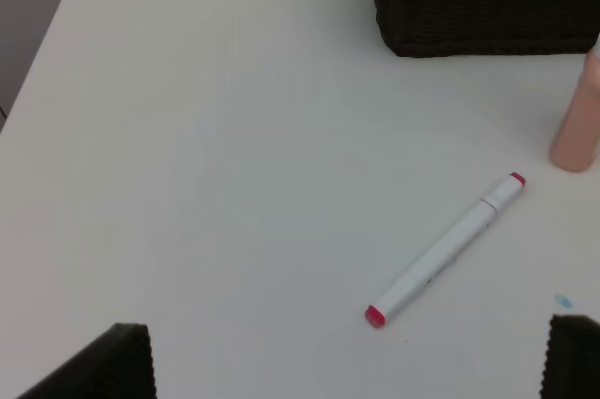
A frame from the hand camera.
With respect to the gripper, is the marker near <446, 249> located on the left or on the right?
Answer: I'm going with right.
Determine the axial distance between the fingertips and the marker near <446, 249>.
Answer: 9.3 inches ahead.
